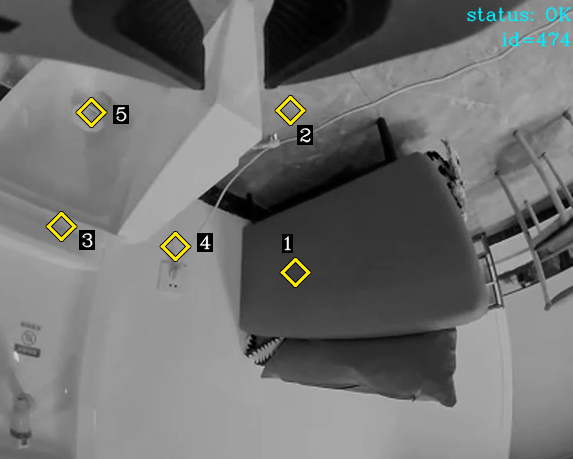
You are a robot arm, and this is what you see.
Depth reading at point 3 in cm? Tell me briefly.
18.2 cm.

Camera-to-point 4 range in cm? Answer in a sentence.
It's roughly 62.0 cm from the lens.

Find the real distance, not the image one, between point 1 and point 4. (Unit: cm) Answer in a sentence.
It's about 37.3 cm.

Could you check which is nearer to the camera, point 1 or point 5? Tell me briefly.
Point 5, I think.

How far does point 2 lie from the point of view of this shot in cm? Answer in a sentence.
It's roughly 52.9 cm from the lens.

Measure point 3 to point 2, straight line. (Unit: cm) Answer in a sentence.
I get 55.6 cm.

